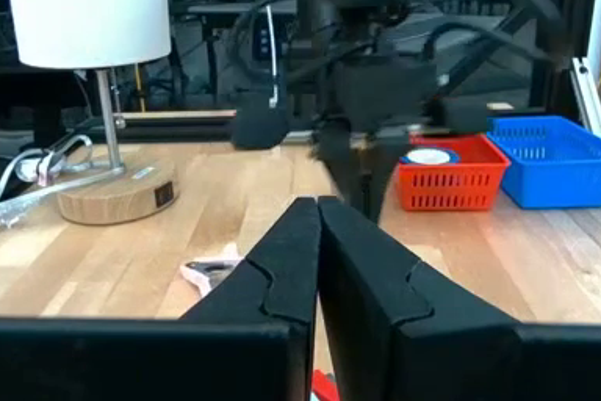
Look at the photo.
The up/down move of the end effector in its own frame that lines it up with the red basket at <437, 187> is 0.179 metres down.
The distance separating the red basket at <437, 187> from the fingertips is 0.450 metres.
